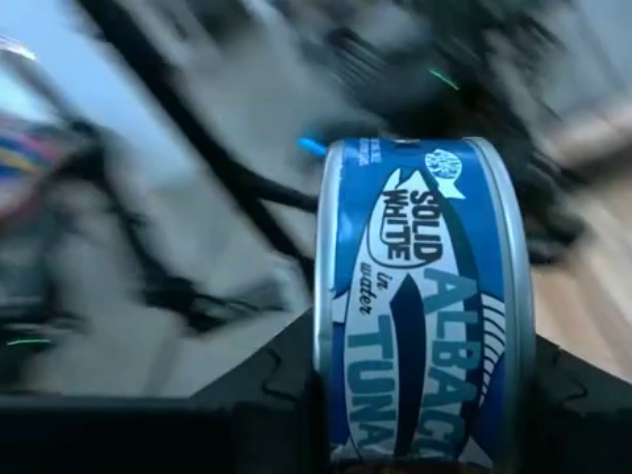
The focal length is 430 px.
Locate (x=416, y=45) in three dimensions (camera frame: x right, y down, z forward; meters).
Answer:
(0.083, -0.156, 0.341)

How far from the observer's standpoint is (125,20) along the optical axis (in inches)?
19.93

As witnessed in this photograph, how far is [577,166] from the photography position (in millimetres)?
618

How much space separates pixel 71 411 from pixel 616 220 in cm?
64.9

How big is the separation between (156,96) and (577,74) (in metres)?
2.578

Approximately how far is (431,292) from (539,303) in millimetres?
513

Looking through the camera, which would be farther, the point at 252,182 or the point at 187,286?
the point at 187,286

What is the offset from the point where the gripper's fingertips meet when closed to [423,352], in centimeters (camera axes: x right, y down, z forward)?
(-0.4, 0.0, -3.8)

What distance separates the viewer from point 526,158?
28.5 centimetres

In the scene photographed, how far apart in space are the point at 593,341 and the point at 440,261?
18.72 inches

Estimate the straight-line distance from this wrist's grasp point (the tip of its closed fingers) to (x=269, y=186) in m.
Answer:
0.541

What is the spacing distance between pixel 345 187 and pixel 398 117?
272mm

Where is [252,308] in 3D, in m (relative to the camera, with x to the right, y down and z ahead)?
(-0.115, 0.132, 0.799)

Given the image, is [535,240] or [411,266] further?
[535,240]

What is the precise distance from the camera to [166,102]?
1.840 feet

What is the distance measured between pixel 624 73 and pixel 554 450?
2.724 meters

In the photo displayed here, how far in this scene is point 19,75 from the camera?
9.776 feet

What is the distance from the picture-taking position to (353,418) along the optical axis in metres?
0.071

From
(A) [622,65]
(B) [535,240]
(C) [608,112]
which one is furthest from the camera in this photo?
(A) [622,65]

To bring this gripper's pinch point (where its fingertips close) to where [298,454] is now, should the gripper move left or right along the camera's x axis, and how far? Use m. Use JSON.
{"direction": "left", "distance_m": 0.024}

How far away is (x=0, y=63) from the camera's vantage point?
293.8 cm

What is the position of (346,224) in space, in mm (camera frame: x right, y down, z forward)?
(6, -2, 76)

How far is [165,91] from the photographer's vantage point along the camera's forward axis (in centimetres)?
55.5

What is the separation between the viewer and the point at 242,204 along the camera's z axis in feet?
2.107

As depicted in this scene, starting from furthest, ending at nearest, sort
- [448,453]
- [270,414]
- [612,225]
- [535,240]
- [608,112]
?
[608,112] → [612,225] → [535,240] → [448,453] → [270,414]

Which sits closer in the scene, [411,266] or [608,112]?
[411,266]

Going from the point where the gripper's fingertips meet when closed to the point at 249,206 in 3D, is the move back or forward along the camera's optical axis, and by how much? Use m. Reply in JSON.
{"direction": "forward", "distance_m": 0.537}
